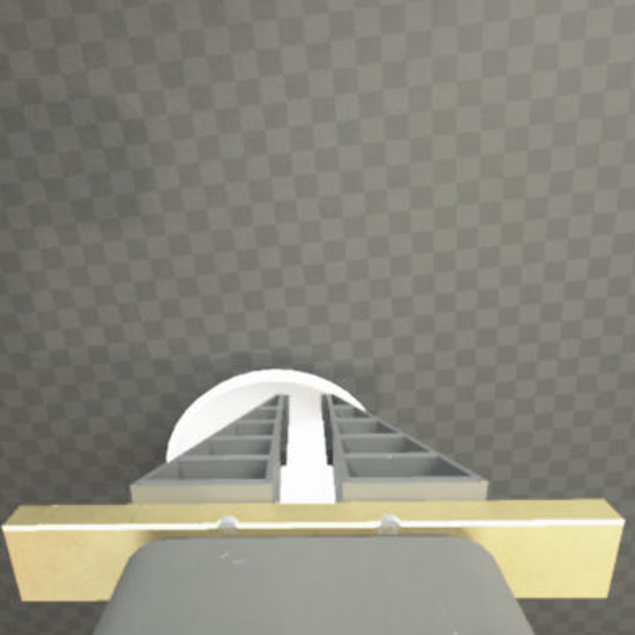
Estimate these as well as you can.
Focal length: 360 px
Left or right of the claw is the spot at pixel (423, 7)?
right

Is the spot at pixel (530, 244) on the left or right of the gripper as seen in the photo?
right

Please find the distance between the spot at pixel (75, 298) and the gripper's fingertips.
around 4.1 inches

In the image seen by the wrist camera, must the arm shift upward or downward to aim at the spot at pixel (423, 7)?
up

